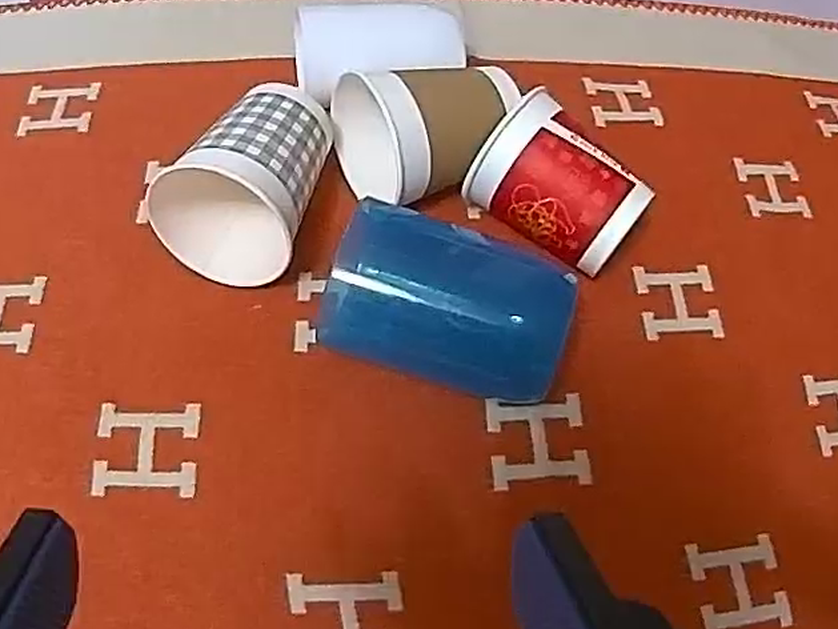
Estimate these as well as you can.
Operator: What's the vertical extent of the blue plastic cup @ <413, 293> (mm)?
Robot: 67 mm
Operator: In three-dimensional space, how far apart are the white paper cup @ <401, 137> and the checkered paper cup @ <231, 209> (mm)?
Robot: 89 mm
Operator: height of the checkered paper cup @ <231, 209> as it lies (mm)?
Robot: 71 mm
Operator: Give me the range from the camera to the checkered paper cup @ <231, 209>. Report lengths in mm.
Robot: 393 mm
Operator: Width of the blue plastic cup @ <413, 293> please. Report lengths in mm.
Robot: 67 mm
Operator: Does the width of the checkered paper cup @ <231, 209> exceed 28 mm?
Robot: yes
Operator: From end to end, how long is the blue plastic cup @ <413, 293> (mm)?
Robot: 106 mm
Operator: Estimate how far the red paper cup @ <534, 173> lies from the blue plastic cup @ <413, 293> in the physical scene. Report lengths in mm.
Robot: 97 mm
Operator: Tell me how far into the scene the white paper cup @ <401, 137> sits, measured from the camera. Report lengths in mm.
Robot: 387 mm
